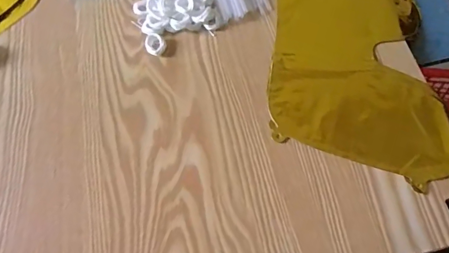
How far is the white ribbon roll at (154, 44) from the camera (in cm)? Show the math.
Opposite edges: (155, 33), (155, 56)
Real span: about 2.8 cm
Span in pixels = 56 - 33 = 23 px
Focal length: about 390 px
Depth = focal length * real span / span in pixels = 390 * 2.8 / 23 = 47.5 cm
